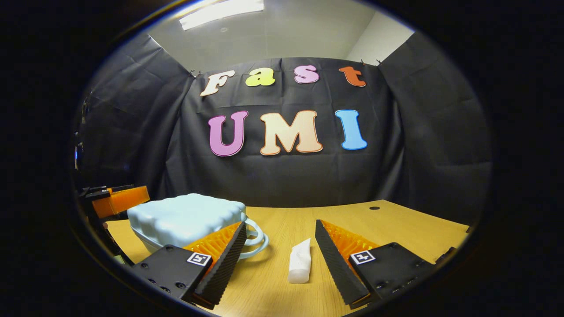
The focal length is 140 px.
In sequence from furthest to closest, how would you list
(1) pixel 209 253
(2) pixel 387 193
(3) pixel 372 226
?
1. (2) pixel 387 193
2. (3) pixel 372 226
3. (1) pixel 209 253

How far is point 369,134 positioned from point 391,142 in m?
0.204

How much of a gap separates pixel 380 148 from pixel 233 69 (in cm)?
143.1

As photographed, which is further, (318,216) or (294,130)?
(294,130)

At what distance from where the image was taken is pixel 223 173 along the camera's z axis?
857mm

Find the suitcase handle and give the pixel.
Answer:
(255, 239)

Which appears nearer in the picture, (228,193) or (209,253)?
(209,253)

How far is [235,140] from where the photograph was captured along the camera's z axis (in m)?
0.879

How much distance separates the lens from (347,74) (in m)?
0.904

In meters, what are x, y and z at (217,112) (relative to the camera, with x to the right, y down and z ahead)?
(-0.477, -0.413, 0.899)

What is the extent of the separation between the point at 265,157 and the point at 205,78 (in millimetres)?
1078

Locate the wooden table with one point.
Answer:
[396, 224]

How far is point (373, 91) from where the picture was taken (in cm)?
83.6

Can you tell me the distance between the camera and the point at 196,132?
2.833ft

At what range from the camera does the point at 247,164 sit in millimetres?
861

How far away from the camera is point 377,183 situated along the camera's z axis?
76.1 centimetres

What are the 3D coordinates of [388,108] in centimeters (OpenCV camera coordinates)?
(83.5, -47.7, 78.2)

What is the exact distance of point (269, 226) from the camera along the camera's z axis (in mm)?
489

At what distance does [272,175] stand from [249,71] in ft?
3.393
